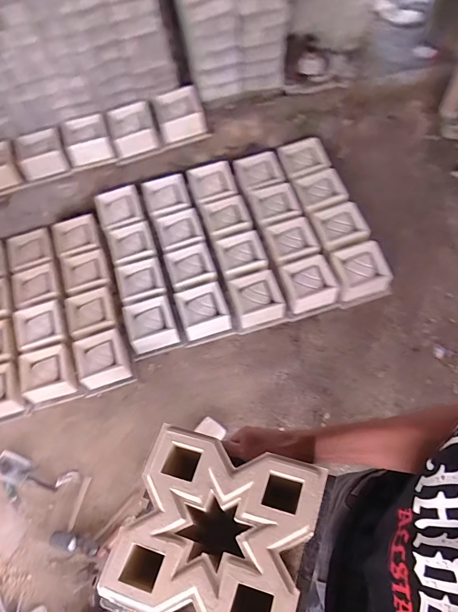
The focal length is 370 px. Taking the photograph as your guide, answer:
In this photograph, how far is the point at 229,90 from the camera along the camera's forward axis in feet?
7.600

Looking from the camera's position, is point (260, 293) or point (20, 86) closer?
point (260, 293)

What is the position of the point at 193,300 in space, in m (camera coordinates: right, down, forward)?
(-0.165, 0.015, 1.776)

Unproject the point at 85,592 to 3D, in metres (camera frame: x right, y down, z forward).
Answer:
(-0.524, 1.035, 1.098)

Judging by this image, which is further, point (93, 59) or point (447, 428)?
point (93, 59)

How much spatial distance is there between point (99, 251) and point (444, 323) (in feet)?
5.637

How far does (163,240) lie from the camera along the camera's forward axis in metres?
2.060

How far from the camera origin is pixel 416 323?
1.834 metres

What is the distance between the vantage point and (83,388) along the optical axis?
1.625m

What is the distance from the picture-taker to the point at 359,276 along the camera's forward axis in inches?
73.17

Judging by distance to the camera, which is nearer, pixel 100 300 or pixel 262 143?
pixel 100 300

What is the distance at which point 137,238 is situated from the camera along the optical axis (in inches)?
79.64

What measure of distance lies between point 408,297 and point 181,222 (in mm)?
1183

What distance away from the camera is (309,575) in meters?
0.383

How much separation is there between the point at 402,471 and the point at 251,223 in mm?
1717

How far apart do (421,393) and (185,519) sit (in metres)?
1.541

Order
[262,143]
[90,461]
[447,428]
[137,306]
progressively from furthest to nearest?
[262,143] → [137,306] → [90,461] → [447,428]

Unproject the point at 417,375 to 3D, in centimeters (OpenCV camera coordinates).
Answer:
(85.0, 34.2, 166.1)

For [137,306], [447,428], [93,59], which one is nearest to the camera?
[447,428]

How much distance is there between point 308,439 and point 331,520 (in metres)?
0.181

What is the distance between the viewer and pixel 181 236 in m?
2.061

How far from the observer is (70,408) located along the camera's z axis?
1597 millimetres

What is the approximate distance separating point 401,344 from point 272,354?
60.1cm
